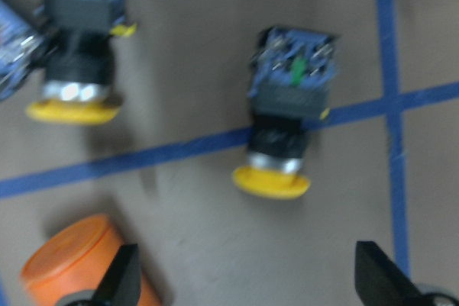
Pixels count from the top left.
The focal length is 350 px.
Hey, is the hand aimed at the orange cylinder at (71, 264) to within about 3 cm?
No.

